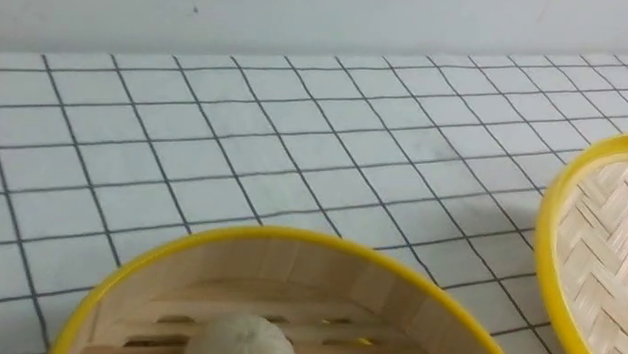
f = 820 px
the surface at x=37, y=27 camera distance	0.572m.
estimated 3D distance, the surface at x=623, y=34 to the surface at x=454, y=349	0.552m.
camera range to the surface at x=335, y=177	0.575m.
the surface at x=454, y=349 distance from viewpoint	0.422m.
